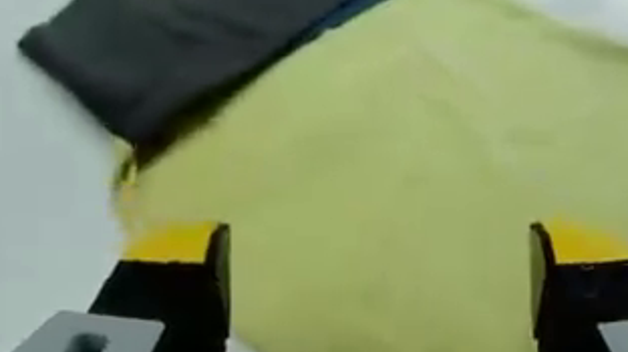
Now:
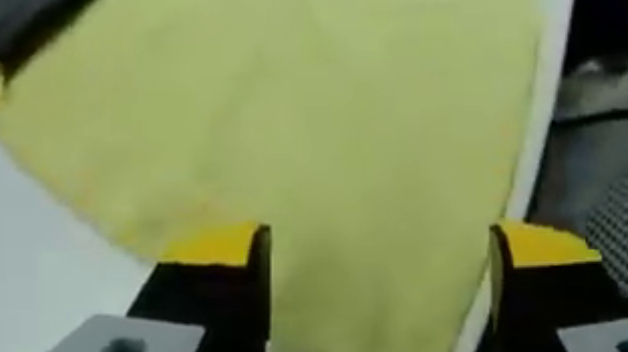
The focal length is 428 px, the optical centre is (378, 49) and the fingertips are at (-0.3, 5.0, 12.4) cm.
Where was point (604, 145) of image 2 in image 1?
out of view
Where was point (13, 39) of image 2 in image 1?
[152, 126]
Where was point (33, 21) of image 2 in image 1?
[176, 109]
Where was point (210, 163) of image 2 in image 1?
[379, 293]
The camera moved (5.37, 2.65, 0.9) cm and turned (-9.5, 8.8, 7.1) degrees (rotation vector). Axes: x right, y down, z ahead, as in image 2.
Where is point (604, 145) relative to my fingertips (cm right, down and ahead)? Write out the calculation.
Same point in image 1: out of view, so can't triangulate
Depth by eye ~ 17.2 cm
Right of the camera ~ 10.3 cm
Down from the camera ~ 4.4 cm
From the fingertips = (right, down, depth) - fingertips = (10.3, 4.4, 17.2) - (-0.3, 5.0, 12.4) = (10.6, -0.6, 4.8) cm
Would closing now pinch that exact spot? no
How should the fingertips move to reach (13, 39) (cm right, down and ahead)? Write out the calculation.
Same point in image 1: (152, 126)
Lens distortion: too large to triangulate
Depth by eye ~ 16.9 cm
Right of the camera ~ -19.8 cm
Down from the camera ~ -0.5 cm
From the fingertips = (right, down, depth) - fingertips = (-19.8, -0.5, 16.9) - (-0.3, 5.0, 12.4) = (-19.5, -5.5, 4.5) cm
Would closing now pinch that exact spot? no
